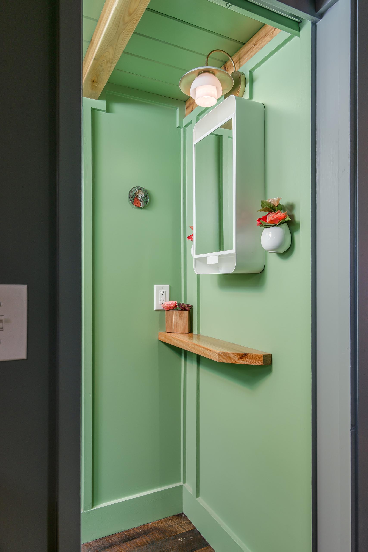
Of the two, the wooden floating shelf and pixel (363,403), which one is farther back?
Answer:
wooden floating shelf
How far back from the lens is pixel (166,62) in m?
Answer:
1.78
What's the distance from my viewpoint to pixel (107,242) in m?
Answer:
1.94
